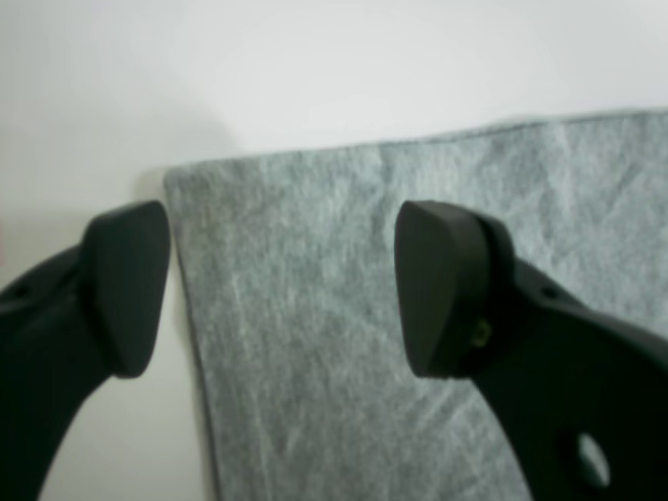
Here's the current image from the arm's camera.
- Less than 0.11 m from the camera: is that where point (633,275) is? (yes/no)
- no
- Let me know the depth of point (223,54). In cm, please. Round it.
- Estimated at 18 cm.
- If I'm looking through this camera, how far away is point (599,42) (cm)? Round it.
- Looks like 23 cm.
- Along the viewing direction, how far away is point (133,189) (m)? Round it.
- It's roughly 0.17 m from the lens.
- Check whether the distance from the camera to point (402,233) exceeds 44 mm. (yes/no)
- yes
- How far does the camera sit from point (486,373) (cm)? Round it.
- Approximately 9 cm.
